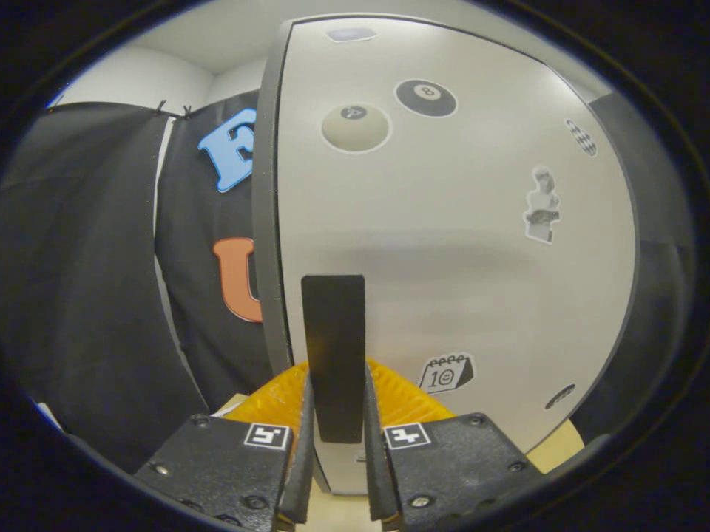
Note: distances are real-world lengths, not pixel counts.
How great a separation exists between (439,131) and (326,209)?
0.101 meters

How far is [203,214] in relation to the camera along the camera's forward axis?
0.670 m

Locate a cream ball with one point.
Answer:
(355, 127)

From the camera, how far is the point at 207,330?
26.63 inches

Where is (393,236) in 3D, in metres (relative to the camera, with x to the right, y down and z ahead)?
(0.023, -0.020, 0.139)

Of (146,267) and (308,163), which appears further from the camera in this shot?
(146,267)

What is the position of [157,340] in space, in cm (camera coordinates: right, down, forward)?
(-71.5, 31.7, 59.9)

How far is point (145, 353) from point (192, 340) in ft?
0.710

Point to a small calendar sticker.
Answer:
[447,372]

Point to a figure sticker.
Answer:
(542, 205)

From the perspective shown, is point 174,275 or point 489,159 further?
point 174,275

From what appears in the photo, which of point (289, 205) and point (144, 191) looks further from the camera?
point (144, 191)

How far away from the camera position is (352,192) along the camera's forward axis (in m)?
0.138

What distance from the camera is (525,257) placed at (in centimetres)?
14.3

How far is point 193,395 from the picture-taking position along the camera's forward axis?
677 mm

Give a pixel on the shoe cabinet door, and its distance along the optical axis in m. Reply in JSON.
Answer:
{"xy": [447, 244], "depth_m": 0.138}

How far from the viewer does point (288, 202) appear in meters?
0.139

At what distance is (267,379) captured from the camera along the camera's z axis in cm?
66.3

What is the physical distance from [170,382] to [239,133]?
3.697 feet

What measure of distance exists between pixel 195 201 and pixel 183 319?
502 mm

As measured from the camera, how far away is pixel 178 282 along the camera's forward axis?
0.672 meters
